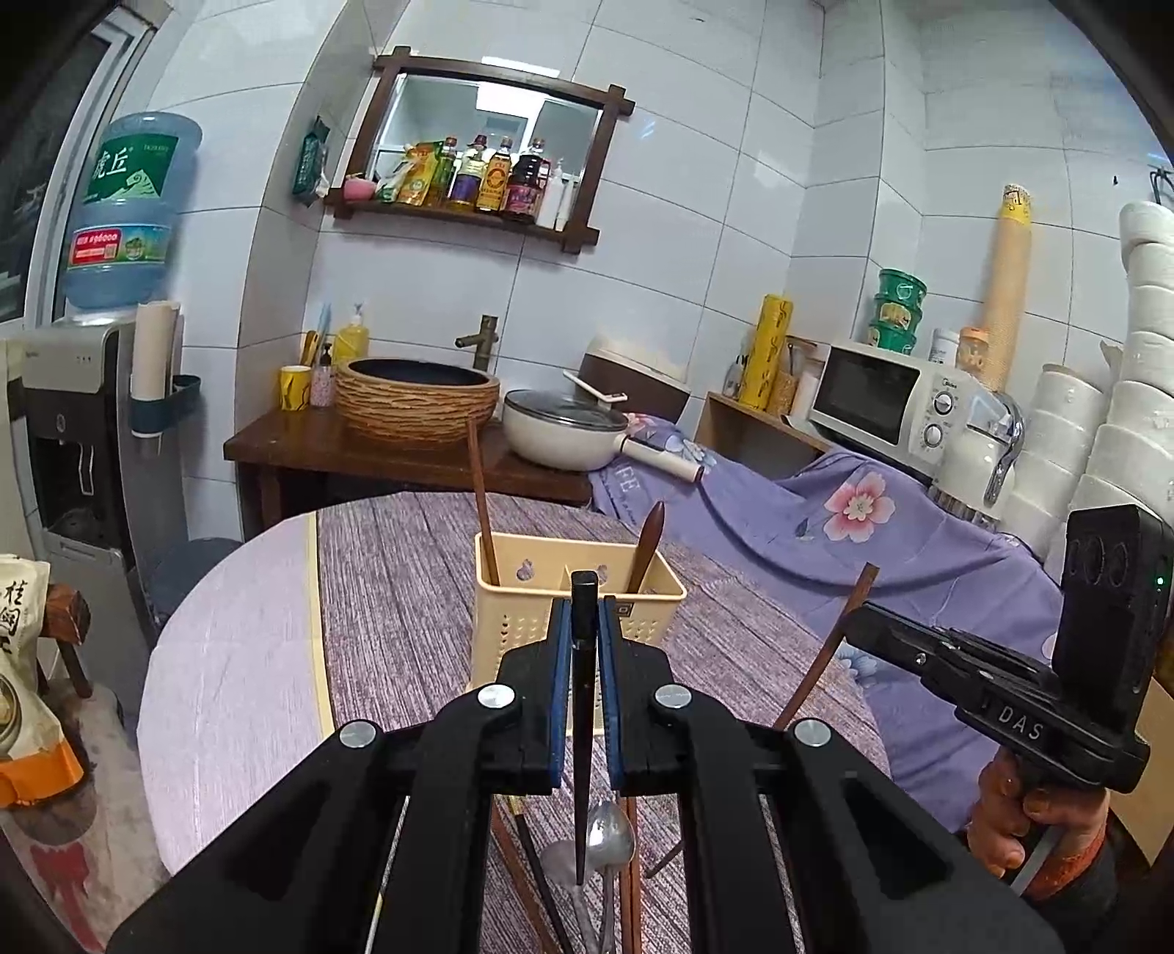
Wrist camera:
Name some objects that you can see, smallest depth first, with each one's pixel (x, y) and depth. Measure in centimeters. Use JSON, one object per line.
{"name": "metal spoon", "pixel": [558, 858], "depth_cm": 22.9}
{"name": "metal spoon", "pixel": [610, 838], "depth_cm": 24.0}
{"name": "beige plastic basket", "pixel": [533, 572], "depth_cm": 34.0}
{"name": "brown woven basin", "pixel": [397, 400], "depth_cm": 79.7}
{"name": "white microwave oven", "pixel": [902, 410], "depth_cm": 82.2}
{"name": "white pan with lid", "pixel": [550, 429], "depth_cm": 89.4}
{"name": "yellow soap bottle", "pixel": [352, 341], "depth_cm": 103.3}

